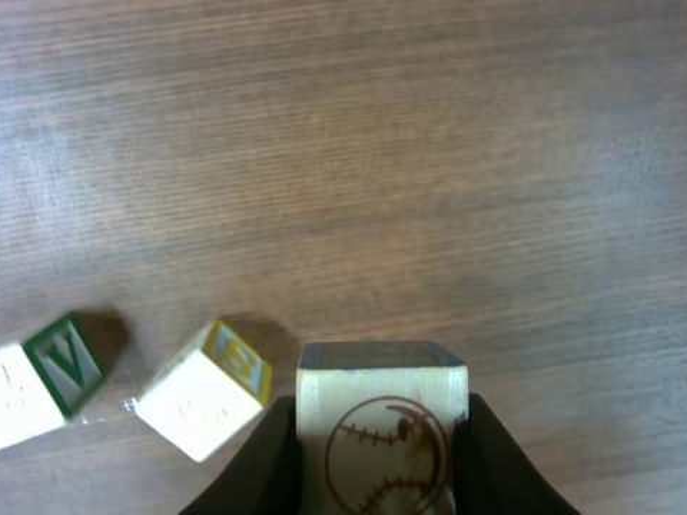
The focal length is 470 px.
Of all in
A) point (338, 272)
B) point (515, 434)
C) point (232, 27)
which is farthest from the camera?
point (515, 434)

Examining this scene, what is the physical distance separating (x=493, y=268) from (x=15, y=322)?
0.18 m

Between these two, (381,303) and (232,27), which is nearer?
(232,27)

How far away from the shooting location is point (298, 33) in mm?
158

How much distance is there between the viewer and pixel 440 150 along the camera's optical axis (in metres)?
0.17

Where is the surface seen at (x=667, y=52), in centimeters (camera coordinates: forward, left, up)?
(16.3, -12.1, 7.7)

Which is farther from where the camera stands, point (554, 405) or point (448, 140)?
point (554, 405)

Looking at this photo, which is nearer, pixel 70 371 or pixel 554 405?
pixel 70 371

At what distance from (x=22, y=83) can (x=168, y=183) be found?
53mm

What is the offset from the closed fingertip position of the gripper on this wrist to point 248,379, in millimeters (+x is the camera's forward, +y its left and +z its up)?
(66, 40, -8)

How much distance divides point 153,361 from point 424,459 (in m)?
0.14

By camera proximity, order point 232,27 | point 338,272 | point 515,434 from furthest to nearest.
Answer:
point 515,434, point 338,272, point 232,27

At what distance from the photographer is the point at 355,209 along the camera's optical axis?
17.2 cm

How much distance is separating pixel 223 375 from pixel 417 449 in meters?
0.09

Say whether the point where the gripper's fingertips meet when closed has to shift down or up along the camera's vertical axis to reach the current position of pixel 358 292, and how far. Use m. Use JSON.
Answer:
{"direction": "up", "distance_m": 0.020}

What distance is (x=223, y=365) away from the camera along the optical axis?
155 mm

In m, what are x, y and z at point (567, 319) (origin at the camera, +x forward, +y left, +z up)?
(0.187, -0.094, -0.026)

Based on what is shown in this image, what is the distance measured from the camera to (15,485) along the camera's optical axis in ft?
0.64

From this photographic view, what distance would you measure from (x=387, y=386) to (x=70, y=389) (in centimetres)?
12.8

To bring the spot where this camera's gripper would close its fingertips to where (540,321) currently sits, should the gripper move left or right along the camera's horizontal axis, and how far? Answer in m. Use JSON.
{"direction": "right", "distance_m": 0.074}

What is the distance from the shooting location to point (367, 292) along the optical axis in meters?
0.18

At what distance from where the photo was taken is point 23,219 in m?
0.17

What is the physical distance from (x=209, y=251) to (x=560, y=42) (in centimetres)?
14.8

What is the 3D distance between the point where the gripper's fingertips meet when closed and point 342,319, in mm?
88

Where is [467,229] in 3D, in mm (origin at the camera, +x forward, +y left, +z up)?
(176, -48, 11)

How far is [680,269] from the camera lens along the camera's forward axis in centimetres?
18.4

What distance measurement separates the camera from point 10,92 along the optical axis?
0.523ft
